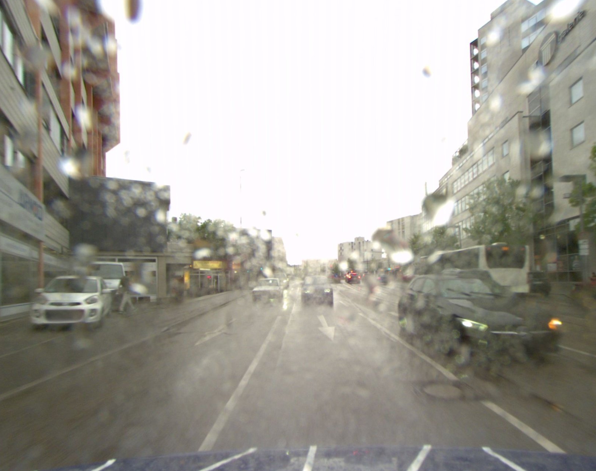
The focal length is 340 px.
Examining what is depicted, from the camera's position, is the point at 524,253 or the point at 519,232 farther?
the point at 519,232

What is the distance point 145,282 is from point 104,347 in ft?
51.7

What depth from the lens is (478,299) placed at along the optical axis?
21.2 feet

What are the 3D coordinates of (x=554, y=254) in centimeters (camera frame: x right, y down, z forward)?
(2534, 195, 3180)

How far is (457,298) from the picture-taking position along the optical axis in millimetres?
7377

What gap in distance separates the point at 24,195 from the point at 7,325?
14.7ft

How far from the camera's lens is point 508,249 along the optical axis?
15979mm

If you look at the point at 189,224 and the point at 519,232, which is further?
the point at 189,224

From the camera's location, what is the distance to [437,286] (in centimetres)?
683

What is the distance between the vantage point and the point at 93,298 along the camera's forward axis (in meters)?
9.95

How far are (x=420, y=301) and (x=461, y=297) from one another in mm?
1053

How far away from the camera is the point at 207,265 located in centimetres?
3654

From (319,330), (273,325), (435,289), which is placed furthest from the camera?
(273,325)

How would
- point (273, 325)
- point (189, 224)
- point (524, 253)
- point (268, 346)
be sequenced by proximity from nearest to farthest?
point (268, 346) → point (273, 325) → point (524, 253) → point (189, 224)

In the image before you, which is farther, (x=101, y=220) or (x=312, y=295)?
(x=101, y=220)

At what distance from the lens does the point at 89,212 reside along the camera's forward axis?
21.6 m

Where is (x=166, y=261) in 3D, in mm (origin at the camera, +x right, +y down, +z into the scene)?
(-8801, 1938, 23364)

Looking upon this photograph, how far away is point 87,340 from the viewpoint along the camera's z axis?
8672 millimetres

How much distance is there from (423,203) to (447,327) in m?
74.5

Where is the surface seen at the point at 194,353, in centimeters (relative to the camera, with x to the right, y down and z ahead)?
(-224, 261, 727)

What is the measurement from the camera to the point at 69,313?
9084mm

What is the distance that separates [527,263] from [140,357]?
1706cm

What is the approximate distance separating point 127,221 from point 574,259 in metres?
36.5
